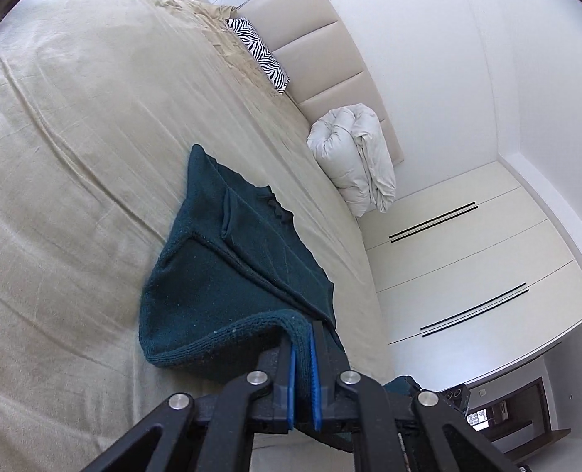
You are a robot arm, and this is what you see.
Where in the image do you see the zebra pillow, and how far from the camera (in centimetres)?
(263, 52), 123.6 centimetres
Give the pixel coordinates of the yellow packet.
No yellow packet visible
Where in the image do you see the bundled white duvet, and how far from the camera (in centimetres)?
(356, 156), 136.6 centimetres
Give the pixel coordinates of a dark teal sweater.
(232, 264)
Point to the headboard.
(327, 57)
Which of the spot at (179, 135) and the spot at (148, 217) is at the greater distance from the camera?
The spot at (179, 135)
